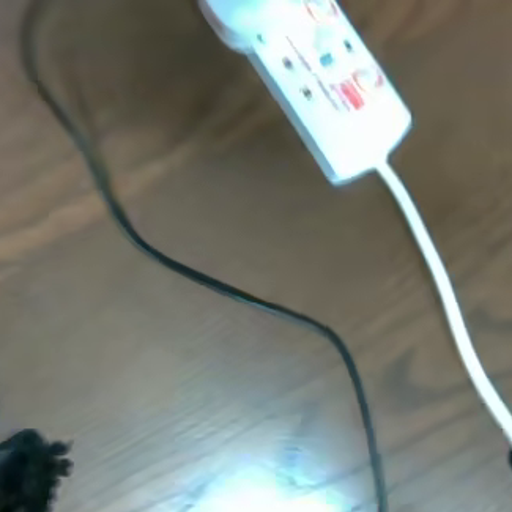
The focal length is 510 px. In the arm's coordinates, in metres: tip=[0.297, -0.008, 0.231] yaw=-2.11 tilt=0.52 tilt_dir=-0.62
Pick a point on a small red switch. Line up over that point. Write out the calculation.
Small red switch: pixel (355, 96)
Going straight down, the gripper lands at: (254, 369)
Gap right in the picture ≈ 0.061 m
Gap up in the picture ≈ 0.173 m
Picture right, in the arm's axes = (cos(yaw), sin(yaw)) = (cos(-2.11), sin(-2.11)) = (-0.513, -0.858)
Picture up, in the arm's axes = (-sin(yaw), cos(yaw)) = (0.858, -0.513)
Move = gap right * picture right + gap up * picture up = 0.061 * (-0.513, -0.858) + 0.173 * (0.858, -0.513) = (0.117, -0.141) m
Goal = tip + move = (0.297, -0.008) + (0.117, -0.141) = (0.414, -0.149) m
Length of the move = sqrt(0.117^2 + (-0.141)^2) = 0.183 m
Lined up already (within 0.02 m)? 0.183 >= 0.02, so no
